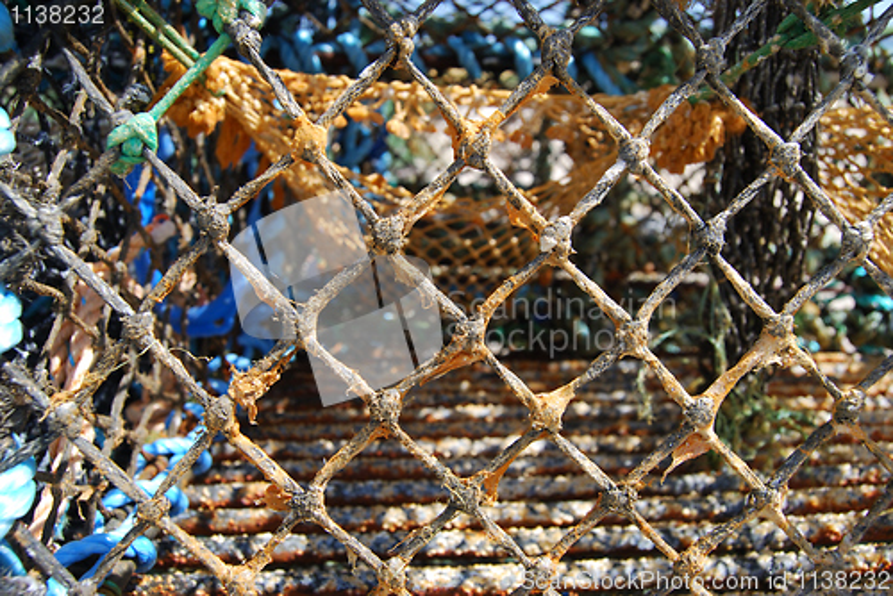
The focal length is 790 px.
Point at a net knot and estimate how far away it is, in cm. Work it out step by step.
Position in the image: (133, 141)
Edges: (113, 172), (150, 115)
Size in the image = sqrt((150 - 113)**2 + (172 - 115)**2) = 68 px
Actual size ~ 2.5 cm
Depth = focal length * actual size / size in the image = 790 * 2.5 / 68 = 29.0 cm
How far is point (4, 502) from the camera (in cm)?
27.8
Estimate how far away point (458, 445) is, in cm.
42.2
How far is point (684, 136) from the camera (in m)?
0.364
